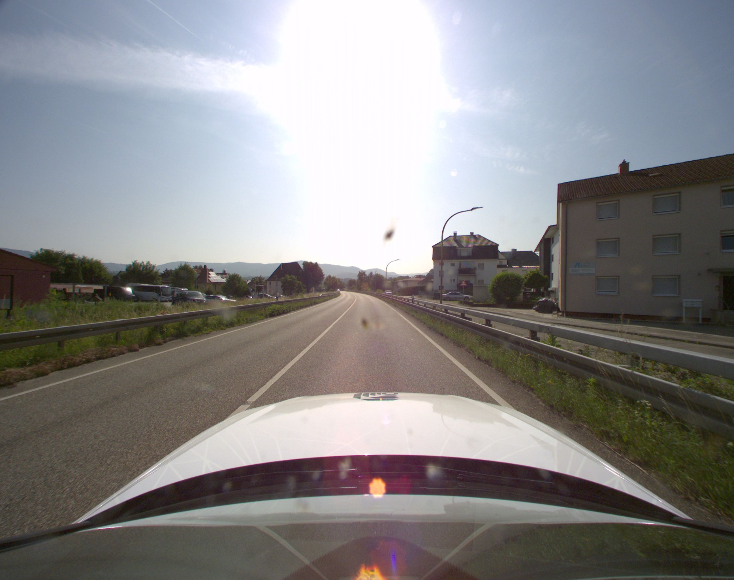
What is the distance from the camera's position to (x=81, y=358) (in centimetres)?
603

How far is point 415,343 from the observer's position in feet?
25.8

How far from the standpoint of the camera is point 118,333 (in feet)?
24.7

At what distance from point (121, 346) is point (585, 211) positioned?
1041 inches

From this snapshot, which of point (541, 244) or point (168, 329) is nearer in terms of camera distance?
point (168, 329)

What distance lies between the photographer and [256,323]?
13.6 meters

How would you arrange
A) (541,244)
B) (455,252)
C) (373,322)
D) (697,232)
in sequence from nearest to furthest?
(373,322) < (697,232) < (541,244) < (455,252)

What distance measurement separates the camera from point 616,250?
19.2 m

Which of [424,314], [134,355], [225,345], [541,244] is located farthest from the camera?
[541,244]

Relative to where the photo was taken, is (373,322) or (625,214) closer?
(373,322)

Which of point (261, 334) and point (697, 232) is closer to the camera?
point (261, 334)

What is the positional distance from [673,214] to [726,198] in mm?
2493

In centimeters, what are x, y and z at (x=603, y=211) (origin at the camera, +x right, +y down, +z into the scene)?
(1649, -540, 1962)

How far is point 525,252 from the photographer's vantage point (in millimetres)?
75013

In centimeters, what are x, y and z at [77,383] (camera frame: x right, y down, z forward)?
(-517, 164, 482)

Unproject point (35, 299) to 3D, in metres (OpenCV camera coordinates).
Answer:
(-26.35, 0.86, 21.49)

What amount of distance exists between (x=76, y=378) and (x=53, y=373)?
0.85 meters

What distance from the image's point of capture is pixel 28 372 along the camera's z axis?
507 cm

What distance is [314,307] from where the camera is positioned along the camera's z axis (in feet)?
82.4

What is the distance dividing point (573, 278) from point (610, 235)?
359 cm

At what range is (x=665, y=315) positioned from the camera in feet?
57.8

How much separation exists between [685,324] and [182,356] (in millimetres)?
25363

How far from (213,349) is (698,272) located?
2622cm
